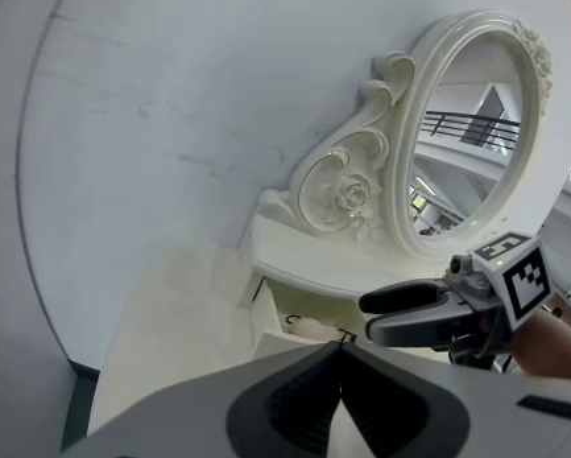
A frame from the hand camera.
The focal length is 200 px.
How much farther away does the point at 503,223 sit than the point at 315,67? 14.3 centimetres.
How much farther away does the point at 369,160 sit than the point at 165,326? 9.8 centimetres.
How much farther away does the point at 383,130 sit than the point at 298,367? 19.7 centimetres.
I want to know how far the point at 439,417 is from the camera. 3.0 centimetres.
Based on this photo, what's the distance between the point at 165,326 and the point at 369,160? 35.6 centimetres.
